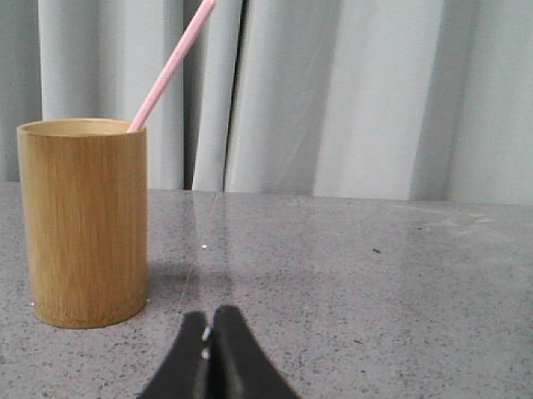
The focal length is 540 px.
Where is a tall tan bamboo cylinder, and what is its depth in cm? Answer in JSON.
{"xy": [80, 164], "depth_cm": 32.3}
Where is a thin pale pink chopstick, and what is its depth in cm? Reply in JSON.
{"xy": [207, 6], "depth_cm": 32.5}
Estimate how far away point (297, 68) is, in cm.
67.8
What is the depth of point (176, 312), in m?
0.379
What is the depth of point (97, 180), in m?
0.329
